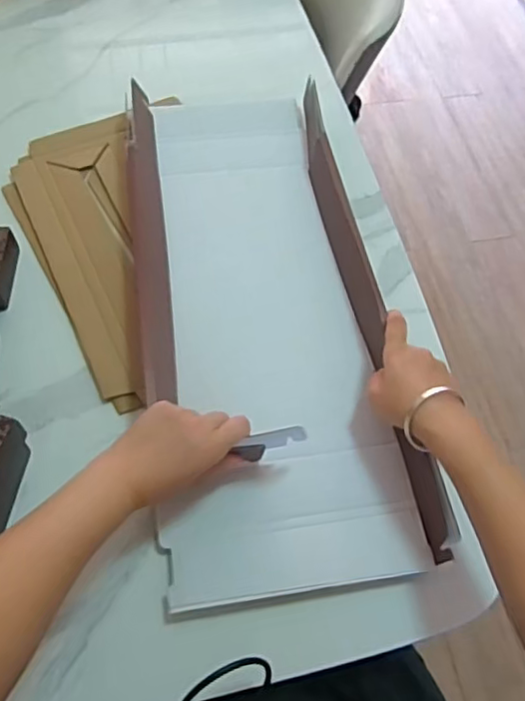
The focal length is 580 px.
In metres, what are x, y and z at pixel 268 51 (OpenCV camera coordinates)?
(0.009, -0.473, 0.885)

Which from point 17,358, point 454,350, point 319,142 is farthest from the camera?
point 454,350

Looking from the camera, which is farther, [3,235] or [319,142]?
[319,142]

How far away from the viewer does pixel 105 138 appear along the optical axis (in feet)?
2.521

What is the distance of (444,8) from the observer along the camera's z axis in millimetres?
2091

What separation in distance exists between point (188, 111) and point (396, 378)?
1.624 feet

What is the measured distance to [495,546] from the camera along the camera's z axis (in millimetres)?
458

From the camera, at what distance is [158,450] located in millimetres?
480

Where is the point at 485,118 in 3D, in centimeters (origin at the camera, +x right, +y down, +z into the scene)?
(72.4, -76.4, 188.7)

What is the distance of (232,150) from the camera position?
0.779m

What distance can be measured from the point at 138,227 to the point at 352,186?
295 mm

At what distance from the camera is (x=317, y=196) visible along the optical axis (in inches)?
29.01

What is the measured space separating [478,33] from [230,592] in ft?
7.089

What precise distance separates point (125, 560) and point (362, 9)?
843 millimetres

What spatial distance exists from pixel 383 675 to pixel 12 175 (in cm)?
71.4

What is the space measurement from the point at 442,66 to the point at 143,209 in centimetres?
168.6

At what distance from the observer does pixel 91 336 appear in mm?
643

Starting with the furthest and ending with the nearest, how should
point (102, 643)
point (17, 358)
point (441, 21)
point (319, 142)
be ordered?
point (441, 21)
point (319, 142)
point (17, 358)
point (102, 643)

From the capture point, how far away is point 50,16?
0.888 metres

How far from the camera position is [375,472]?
1.936 feet

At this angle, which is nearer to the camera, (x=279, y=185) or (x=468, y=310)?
(x=279, y=185)

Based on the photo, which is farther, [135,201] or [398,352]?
[135,201]

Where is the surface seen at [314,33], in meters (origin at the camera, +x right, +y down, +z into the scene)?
(0.083, -0.514, 0.909)
